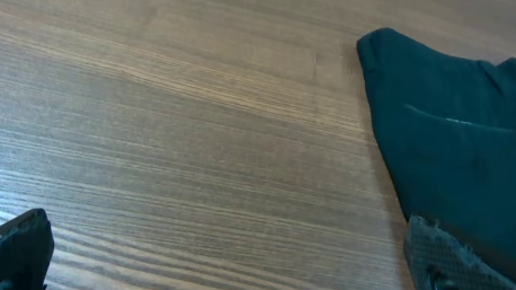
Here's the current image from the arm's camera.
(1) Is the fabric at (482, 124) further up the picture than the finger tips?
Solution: Yes.
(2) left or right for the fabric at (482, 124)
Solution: Right.
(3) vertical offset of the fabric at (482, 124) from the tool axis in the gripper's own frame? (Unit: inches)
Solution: Down 3.9 inches.
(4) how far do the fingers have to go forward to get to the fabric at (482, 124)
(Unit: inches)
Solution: Around 8.7 inches.
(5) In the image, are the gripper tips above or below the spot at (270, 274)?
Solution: Above.
